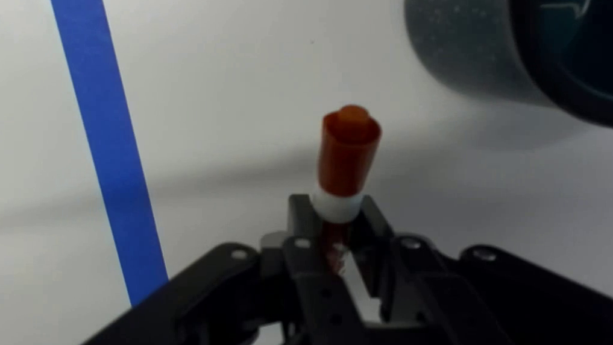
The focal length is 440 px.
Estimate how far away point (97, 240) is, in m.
0.234
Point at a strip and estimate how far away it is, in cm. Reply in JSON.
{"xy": [100, 107], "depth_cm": 21.6}
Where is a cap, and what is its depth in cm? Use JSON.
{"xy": [349, 158], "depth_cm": 12.8}
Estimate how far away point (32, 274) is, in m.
0.236
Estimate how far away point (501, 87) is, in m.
0.170
